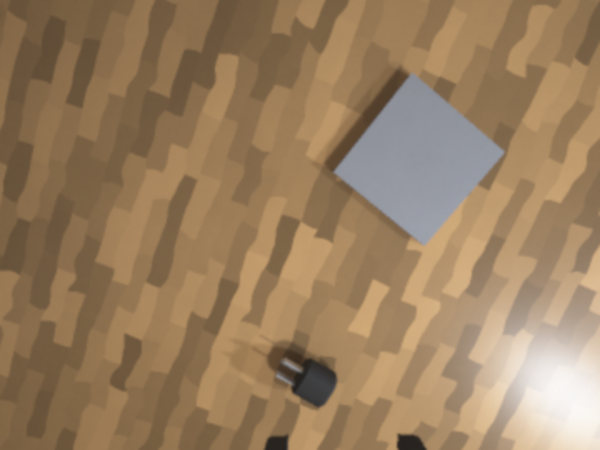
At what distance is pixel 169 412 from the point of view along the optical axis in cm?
33.2

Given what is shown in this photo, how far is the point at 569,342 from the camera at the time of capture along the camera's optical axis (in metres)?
0.31

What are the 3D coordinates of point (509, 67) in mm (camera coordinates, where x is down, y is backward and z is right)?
(-116, -292, 156)

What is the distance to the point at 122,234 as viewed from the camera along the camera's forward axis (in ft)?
1.04

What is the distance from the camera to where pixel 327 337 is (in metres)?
0.32

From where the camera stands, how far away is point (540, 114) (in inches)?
11.60

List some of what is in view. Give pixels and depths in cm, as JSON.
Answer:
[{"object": "plug", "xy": [310, 380], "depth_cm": 29.7}, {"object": "tile", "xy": [419, 160], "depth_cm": 29.4}]

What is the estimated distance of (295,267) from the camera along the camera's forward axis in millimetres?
314

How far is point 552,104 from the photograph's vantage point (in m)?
0.29

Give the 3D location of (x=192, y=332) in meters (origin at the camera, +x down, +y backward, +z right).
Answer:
(0.090, -0.323, -0.089)

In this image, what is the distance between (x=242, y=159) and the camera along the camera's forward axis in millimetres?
307
